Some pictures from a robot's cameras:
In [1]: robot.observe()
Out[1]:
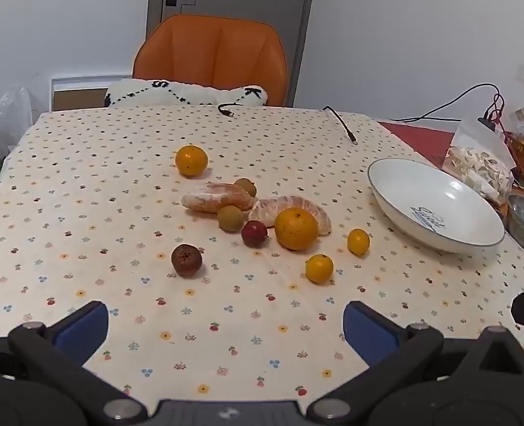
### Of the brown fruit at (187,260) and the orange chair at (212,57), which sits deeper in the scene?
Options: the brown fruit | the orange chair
the orange chair

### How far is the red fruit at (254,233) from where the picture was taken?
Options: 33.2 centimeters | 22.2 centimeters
33.2 centimeters

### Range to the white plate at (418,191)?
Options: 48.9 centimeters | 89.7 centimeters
48.9 centimeters

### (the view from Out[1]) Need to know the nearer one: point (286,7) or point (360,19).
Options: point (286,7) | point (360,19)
point (360,19)

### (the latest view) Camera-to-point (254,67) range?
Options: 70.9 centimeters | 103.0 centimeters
103.0 centimeters

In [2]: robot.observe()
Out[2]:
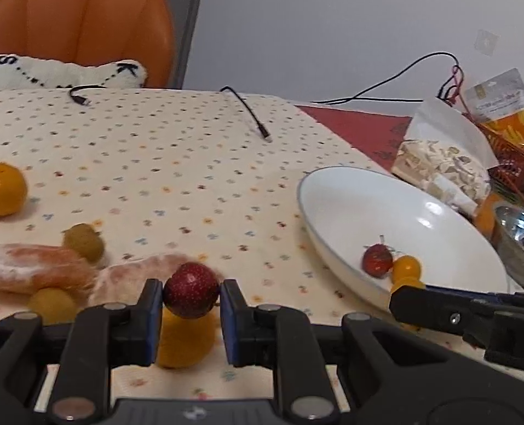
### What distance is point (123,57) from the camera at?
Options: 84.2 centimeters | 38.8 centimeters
84.2 centimeters

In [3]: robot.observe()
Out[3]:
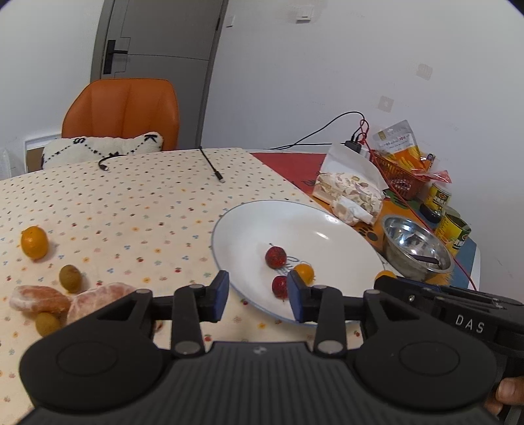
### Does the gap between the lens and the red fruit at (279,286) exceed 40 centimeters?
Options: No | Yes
No

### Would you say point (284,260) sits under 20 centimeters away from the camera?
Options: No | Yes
No

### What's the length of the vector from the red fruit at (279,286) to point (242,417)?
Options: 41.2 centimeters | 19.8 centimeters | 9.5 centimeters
19.8 centimeters

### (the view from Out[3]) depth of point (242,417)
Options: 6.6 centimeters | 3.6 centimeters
3.6 centimeters

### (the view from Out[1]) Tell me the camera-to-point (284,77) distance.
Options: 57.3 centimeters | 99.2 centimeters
99.2 centimeters

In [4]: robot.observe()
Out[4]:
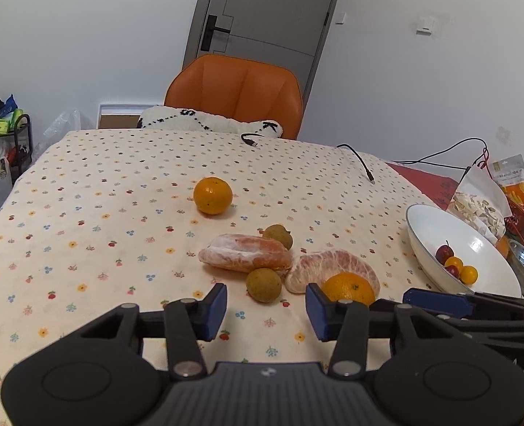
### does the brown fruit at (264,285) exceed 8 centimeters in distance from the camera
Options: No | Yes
Yes

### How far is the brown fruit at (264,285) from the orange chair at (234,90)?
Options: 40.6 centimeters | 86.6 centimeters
86.6 centimeters

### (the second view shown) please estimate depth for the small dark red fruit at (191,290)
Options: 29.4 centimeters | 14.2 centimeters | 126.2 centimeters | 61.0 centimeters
14.2 centimeters

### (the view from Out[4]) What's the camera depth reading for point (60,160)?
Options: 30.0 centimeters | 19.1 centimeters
30.0 centimeters

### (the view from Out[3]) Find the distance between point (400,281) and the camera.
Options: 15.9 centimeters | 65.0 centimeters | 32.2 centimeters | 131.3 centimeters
15.9 centimeters

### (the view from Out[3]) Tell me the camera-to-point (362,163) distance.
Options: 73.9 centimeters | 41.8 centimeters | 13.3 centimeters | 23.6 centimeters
41.8 centimeters

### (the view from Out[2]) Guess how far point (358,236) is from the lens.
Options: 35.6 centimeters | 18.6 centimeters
35.6 centimeters

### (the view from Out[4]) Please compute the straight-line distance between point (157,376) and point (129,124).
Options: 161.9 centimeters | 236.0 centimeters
161.9 centimeters

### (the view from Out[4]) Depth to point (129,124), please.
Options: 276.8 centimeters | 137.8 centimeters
137.8 centimeters

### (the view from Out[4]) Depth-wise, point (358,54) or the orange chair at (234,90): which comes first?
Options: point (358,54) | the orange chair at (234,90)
the orange chair at (234,90)

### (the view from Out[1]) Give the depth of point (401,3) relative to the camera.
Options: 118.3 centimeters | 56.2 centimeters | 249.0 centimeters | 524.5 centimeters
118.3 centimeters

